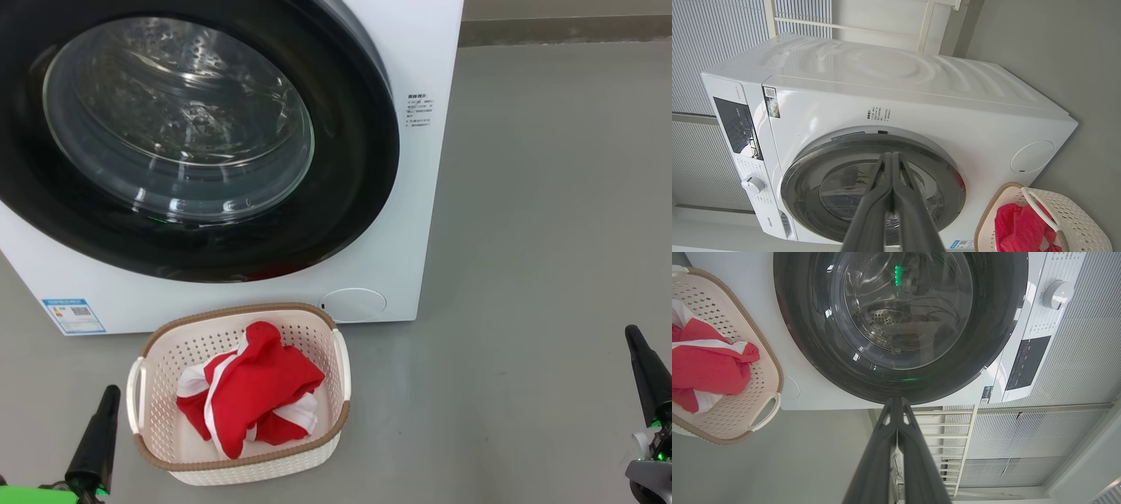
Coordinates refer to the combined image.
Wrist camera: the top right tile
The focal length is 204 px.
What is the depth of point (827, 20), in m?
1.15
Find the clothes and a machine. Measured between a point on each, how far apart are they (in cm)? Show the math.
Clothes: at (1018, 237), depth ≈ 43.2 cm
Machine: at (910, 100), depth ≈ 42.4 cm
Gap in the image plane ≈ 37.7 cm
Depth gap = 43.2 - 42.4 = 0.8 cm
Total distance = sqrt(gap in the image plane^2 + depth gap^2) = sqrt(37.7^2 + 0.8^2) = 37.7 cm
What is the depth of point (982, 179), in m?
0.54
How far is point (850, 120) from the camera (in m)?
0.44
